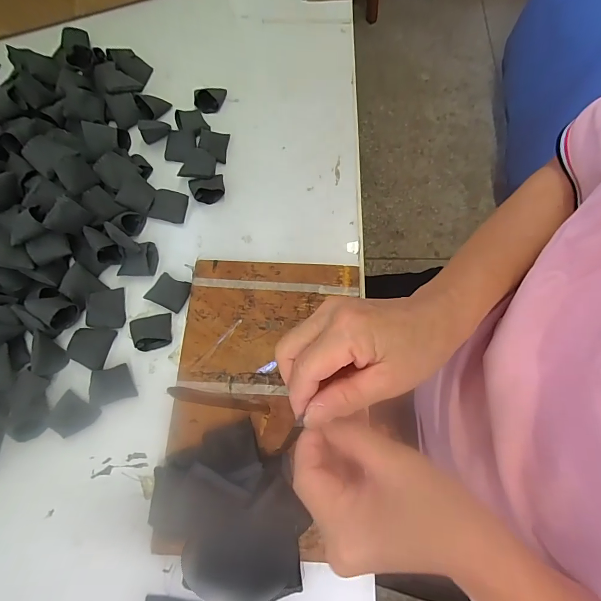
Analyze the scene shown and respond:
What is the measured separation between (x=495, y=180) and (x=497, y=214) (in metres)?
1.229

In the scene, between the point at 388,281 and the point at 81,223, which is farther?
the point at 388,281

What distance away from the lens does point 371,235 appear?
1.257 m

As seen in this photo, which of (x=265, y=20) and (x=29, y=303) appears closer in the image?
(x=29, y=303)

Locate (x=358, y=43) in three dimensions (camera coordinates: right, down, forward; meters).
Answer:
(0.223, -0.990, 1.397)

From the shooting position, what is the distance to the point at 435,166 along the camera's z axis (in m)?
1.340

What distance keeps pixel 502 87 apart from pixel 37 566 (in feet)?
5.807

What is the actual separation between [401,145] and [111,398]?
1327 mm

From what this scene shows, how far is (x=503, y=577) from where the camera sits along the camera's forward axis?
0.180 metres

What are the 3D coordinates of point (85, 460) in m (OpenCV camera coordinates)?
(-0.201, 0.149, 0.339)

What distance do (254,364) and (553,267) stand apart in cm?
25.5

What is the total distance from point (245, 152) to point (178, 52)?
0.195m

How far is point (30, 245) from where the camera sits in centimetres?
35.7

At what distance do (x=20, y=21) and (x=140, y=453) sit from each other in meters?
0.616

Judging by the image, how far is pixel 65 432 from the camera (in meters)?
0.344

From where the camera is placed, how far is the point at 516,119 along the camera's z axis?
4.188 ft

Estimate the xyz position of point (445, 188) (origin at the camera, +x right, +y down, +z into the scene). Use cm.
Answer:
(52.6, -40.8, 131.9)

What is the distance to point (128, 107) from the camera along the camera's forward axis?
0.458 metres

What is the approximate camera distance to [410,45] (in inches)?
58.20

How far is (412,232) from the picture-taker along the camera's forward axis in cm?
126.0

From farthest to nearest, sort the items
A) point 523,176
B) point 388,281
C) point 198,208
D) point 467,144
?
1. point 467,144
2. point 523,176
3. point 388,281
4. point 198,208

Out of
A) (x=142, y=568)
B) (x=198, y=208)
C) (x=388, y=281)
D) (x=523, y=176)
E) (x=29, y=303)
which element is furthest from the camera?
(x=523, y=176)

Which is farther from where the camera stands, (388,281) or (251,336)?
(388,281)
